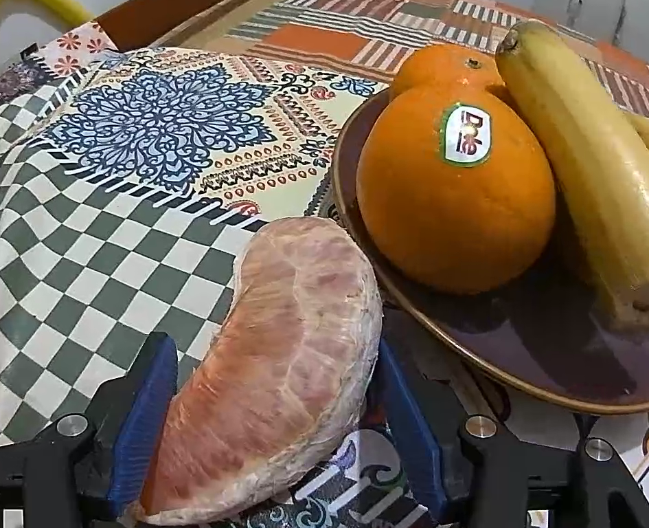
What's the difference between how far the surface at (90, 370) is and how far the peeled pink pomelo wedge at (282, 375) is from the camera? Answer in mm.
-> 25 mm.
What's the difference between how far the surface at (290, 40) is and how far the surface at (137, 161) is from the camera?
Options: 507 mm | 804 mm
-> 507 mm
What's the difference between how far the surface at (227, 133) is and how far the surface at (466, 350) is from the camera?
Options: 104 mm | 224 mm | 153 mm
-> 104 mm
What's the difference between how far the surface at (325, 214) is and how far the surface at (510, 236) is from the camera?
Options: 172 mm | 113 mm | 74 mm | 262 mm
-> 74 mm
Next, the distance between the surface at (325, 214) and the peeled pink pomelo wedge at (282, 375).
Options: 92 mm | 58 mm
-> 92 mm
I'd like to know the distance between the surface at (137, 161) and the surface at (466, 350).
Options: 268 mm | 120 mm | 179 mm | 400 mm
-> 179 mm
